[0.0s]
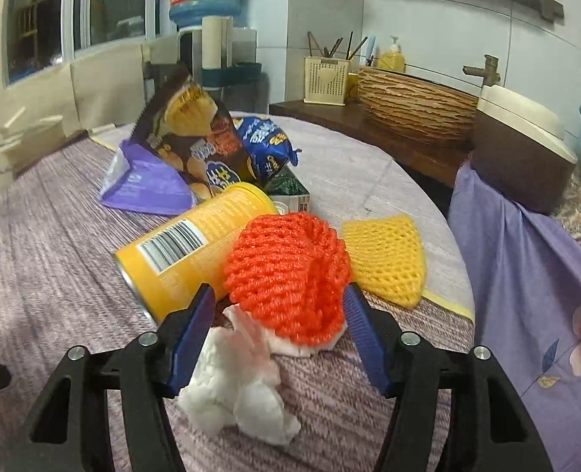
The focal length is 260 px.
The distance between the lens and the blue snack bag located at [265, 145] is 19.0 cm.
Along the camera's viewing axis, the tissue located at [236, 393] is 12.0 cm out.
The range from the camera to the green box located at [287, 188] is 22.9 cm.
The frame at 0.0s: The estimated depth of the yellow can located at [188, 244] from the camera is 14.6 cm.
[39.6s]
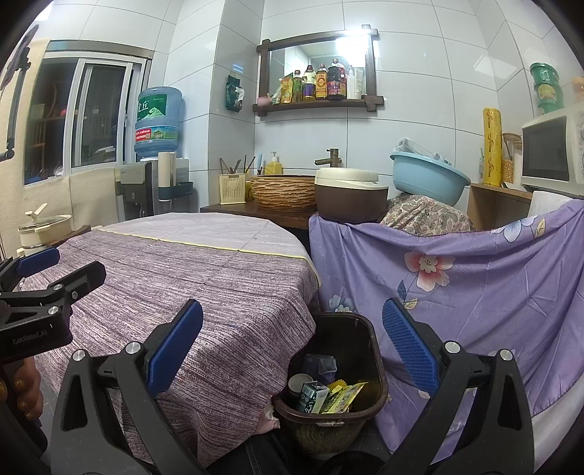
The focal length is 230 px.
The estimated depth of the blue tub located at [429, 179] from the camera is 65.2 cm.
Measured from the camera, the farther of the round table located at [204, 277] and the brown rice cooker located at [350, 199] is the brown rice cooker.
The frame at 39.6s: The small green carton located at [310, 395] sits 38.5 cm from the camera.
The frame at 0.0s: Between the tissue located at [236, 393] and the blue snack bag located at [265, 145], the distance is 16.9 cm.
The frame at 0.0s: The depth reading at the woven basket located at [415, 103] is 45.0 cm.
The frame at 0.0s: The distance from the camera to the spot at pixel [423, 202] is 31.7 cm.
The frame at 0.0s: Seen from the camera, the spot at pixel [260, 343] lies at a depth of 14.3 cm.
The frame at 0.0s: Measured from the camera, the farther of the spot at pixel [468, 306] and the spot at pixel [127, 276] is the spot at pixel [468, 306].
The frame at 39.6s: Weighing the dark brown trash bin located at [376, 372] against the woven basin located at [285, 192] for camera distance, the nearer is the dark brown trash bin.
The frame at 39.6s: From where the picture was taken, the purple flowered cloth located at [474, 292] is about 39.4 cm away.
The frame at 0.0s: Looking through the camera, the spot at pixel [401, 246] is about 21.6 cm away.
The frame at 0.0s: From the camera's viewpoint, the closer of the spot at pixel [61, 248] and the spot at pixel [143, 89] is the spot at pixel [61, 248].
